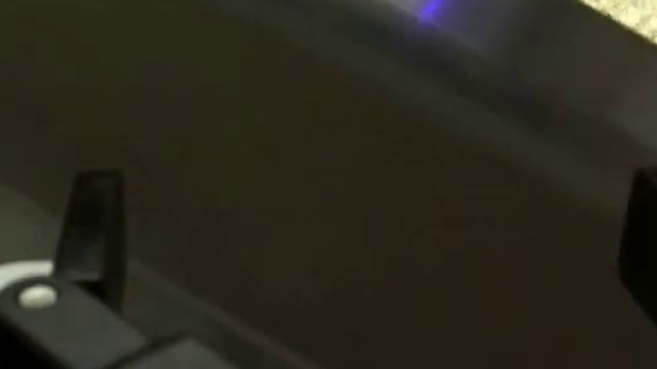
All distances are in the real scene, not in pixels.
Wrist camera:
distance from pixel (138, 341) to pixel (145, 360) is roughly 11 mm
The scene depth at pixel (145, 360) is 95 mm.
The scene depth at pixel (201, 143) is 252 mm.
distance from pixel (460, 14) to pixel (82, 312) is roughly 123 mm
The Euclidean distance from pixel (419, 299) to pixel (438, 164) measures 61 mm.
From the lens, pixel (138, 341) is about 105 mm away.
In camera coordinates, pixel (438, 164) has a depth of 224 mm.
